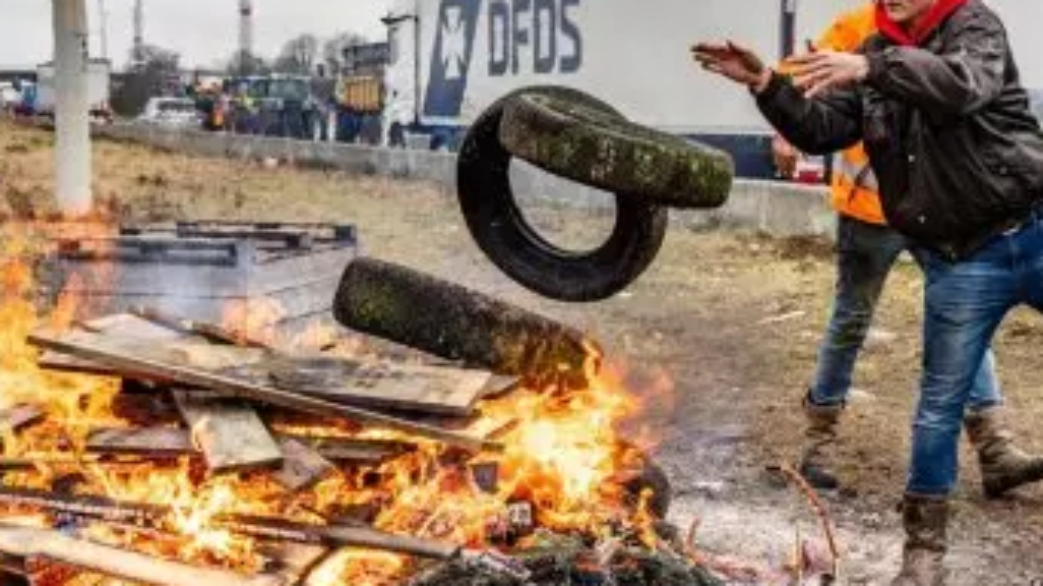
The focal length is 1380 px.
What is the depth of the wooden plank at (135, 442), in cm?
450.6
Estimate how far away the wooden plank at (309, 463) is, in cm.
445.7
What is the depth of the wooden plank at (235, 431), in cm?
452.0
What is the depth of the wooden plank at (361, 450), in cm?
470.3
